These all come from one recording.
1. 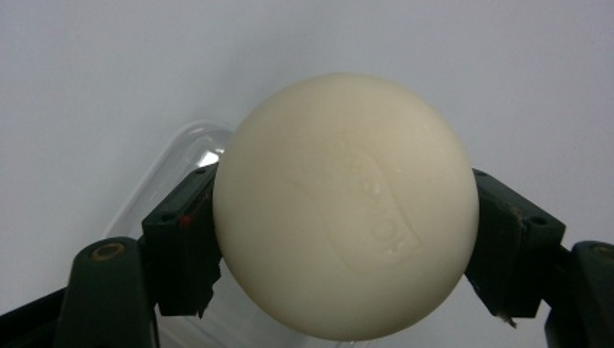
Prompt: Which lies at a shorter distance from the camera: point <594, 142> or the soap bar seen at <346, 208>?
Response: soap bar seen at <346, 208>

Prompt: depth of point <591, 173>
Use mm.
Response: 161

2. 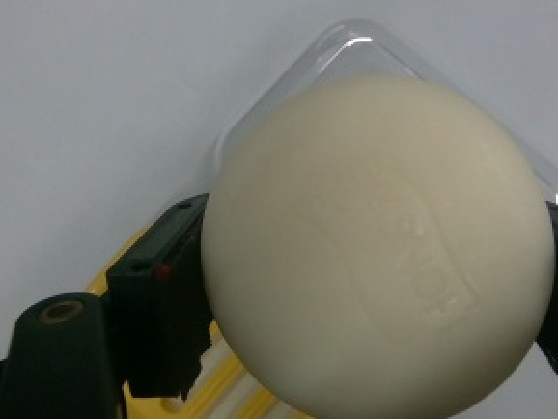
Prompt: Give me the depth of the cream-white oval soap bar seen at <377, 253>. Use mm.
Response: 68

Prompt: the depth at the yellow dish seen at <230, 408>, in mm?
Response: 174

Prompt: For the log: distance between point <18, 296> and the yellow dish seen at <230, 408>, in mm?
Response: 109

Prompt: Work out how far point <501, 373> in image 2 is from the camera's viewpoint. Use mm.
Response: 68

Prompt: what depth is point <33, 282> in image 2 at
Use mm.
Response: 201

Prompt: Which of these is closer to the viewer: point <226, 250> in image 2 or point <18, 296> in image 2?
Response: point <226, 250> in image 2

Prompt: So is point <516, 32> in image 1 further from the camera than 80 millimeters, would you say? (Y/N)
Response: Y

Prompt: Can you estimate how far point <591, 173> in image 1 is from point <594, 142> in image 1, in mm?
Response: 16

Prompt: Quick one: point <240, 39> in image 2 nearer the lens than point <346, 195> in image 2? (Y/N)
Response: N

